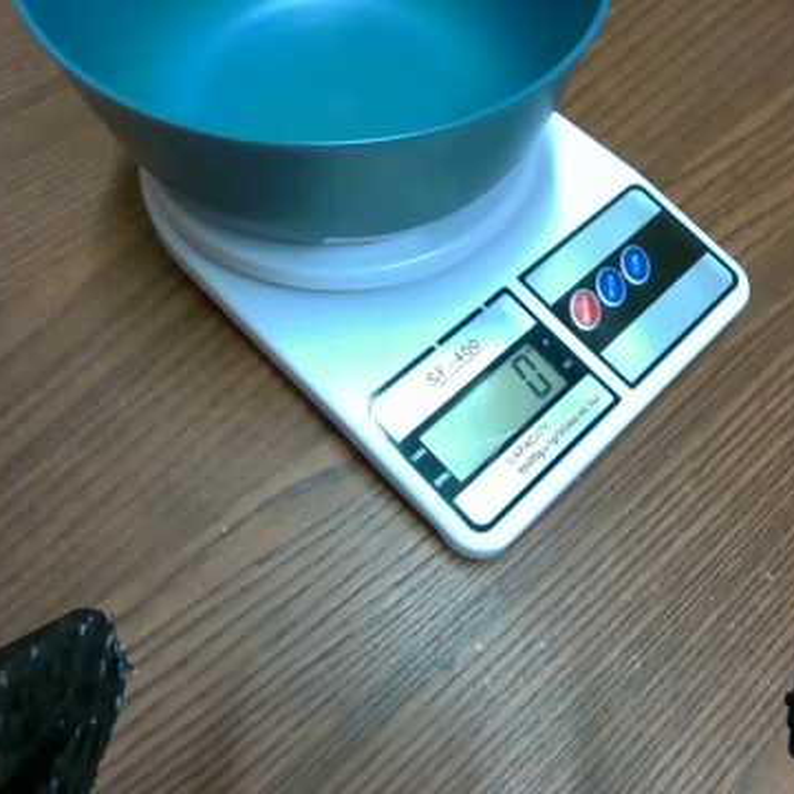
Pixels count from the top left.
Straight-line range from the fingertips to the display: fifteen centimetres.
Moving straight along its axis, the tool tip reaches the level of the white scale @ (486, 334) after fifteen centimetres.
